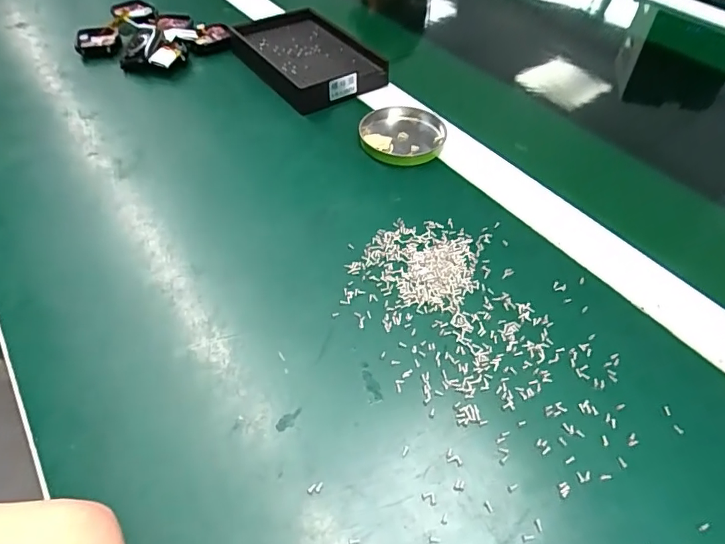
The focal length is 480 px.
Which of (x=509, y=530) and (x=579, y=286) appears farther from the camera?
(x=579, y=286)

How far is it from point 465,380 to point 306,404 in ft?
0.26

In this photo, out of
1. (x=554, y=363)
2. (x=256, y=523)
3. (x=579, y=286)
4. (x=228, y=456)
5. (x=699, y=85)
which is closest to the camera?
(x=256, y=523)

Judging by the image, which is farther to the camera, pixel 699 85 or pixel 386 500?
pixel 699 85

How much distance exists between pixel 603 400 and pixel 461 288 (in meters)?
0.09

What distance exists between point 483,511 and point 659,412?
0.337ft

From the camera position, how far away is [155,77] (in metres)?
0.43

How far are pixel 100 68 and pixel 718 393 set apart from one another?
1.724 feet

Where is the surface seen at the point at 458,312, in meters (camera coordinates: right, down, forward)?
(0.054, 0.023, 0.271)

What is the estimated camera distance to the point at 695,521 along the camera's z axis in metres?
0.20

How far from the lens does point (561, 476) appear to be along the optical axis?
0.21 meters

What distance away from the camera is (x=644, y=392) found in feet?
0.79

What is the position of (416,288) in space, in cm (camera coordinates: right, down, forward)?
(3.1, 0.9, 28.1)

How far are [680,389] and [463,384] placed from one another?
0.11m

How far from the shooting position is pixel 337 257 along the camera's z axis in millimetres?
295

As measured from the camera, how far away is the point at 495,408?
23.5 cm

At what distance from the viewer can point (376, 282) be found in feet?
0.93

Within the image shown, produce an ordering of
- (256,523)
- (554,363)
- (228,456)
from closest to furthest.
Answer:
1. (256,523)
2. (228,456)
3. (554,363)

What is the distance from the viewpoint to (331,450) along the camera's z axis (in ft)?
0.72

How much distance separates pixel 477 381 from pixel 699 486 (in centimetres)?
10.3

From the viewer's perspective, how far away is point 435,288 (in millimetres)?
280

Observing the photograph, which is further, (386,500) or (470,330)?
(470,330)

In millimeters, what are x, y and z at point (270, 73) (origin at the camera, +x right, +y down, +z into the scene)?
(-78, -168, 410)
